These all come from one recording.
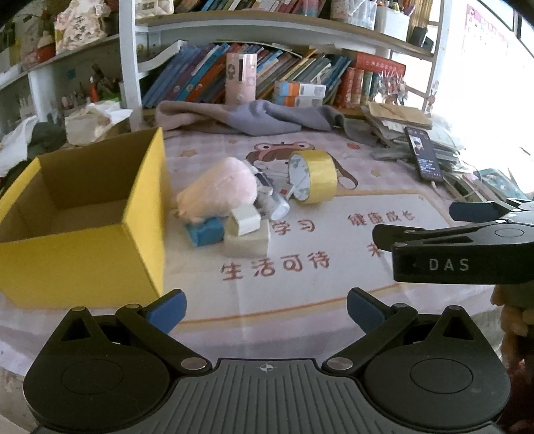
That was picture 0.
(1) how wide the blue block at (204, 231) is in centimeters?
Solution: 3.1 cm
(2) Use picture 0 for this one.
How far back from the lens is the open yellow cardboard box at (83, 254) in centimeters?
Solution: 16.8 cm
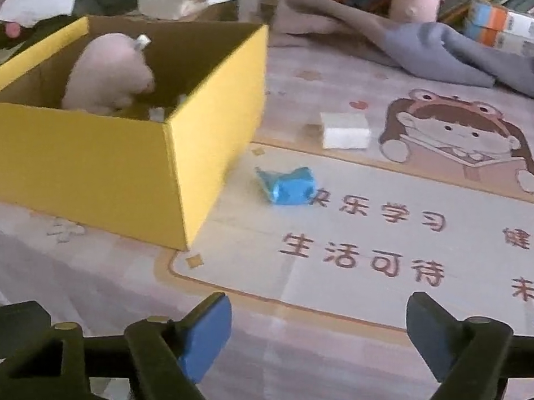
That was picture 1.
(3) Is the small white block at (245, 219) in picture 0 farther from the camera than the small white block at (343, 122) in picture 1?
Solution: No
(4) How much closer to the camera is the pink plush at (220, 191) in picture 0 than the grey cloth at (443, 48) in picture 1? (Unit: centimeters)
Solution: 31.6 cm
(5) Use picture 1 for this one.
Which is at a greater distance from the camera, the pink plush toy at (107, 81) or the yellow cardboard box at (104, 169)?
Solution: The pink plush toy
